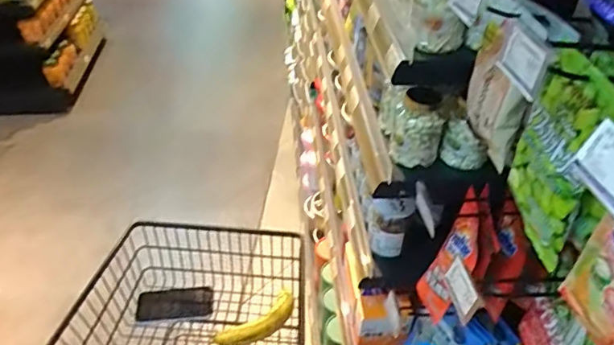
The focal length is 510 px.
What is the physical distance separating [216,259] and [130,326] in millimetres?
214

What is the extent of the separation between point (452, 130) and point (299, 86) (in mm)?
1815

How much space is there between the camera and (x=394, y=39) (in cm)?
77.3

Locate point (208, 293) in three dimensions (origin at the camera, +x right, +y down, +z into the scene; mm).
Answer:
(-215, 265, 1112)

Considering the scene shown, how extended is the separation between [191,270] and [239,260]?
113 mm

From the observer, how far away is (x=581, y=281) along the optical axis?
0.492 meters

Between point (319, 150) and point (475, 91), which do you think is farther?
point (319, 150)

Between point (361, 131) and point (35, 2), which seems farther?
point (35, 2)

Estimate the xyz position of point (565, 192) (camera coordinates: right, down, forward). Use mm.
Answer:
(255, 20, 491)

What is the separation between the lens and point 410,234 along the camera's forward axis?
98.0cm

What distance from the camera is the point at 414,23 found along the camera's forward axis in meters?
0.715

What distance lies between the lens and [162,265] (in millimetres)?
1106

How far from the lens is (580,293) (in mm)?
491

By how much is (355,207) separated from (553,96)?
65.2 cm

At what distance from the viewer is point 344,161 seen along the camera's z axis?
127.1cm

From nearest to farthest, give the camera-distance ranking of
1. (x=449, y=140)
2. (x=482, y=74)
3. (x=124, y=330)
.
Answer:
1. (x=482, y=74)
2. (x=449, y=140)
3. (x=124, y=330)

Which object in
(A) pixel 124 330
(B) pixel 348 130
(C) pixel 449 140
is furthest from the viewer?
(B) pixel 348 130

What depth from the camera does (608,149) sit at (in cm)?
33.4

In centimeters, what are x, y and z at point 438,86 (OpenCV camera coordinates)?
(20.6, -13.4, 78.3)

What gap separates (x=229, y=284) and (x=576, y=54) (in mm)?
842

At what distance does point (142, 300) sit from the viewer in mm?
1082

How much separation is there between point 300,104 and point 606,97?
216.4cm

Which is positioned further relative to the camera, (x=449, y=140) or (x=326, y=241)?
(x=326, y=241)
